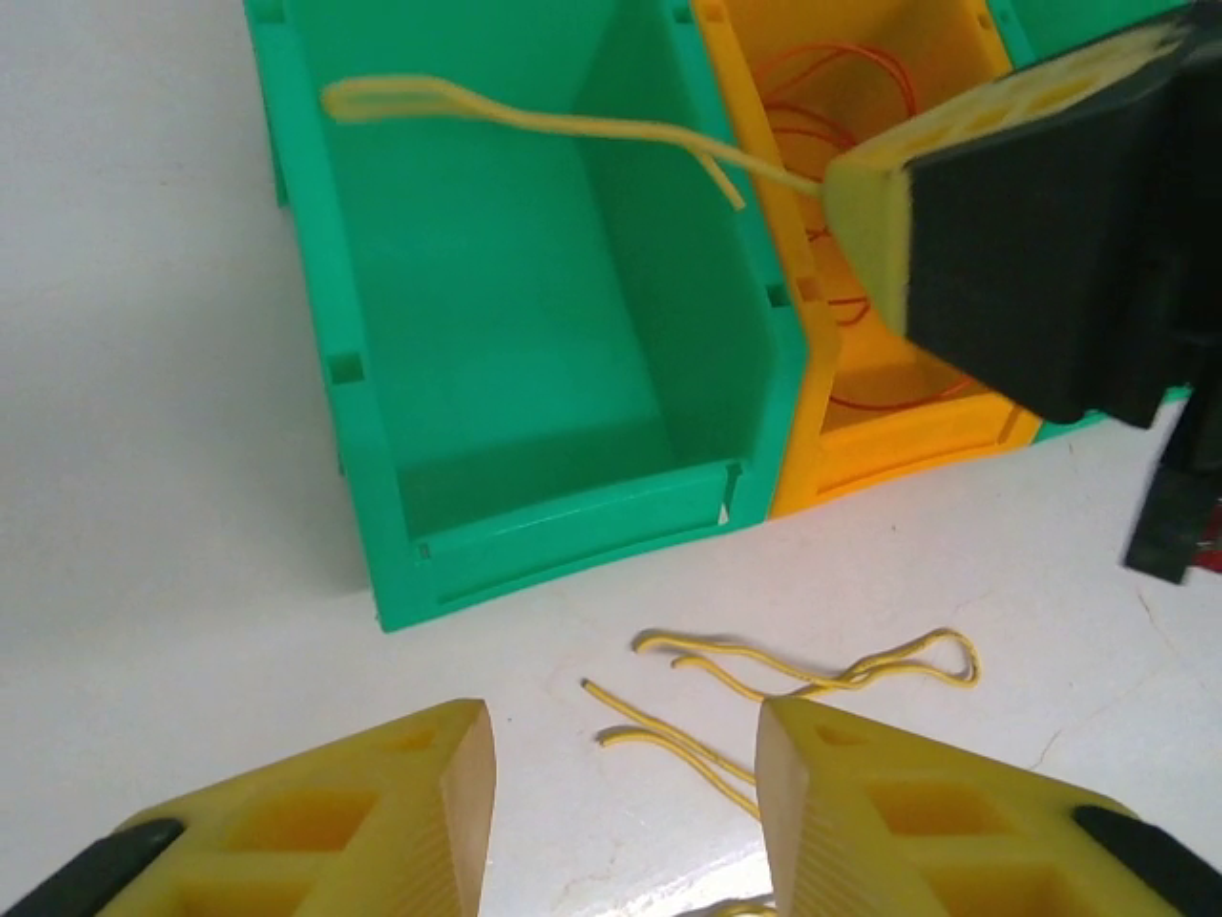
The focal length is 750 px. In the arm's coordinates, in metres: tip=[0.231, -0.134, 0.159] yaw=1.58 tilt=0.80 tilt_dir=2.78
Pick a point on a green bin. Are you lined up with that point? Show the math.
Green bin: at (554, 545)
Going straight down, the gripper lands at: (454, 702)
Error right in the picture ≈ 0.019 m
Error up in the picture ≈ 0.042 m
Picture right, in the arm's axes = (cos(yaw), sin(yaw)) = (cos(1.58), sin(1.58)) = (-0.009, 1.000)
Picture up, in the arm's axes = (-sin(yaw), cos(yaw)) = (-1.000, -0.009)
Move = error right × picture right + error up × picture up = 0.019 × (-0.009, 1.000) + 0.042 × (-1.000, -0.009) = (-0.042, 0.019) m
Goal = tip + move = (0.231, -0.134) + (-0.042, 0.019) = (0.189, -0.115) m
Distance to move = √((-0.042)² + 0.019²) = 0.046 m
Lined up (within 0.02 m)? 0.046 ≥ 0.02, so no
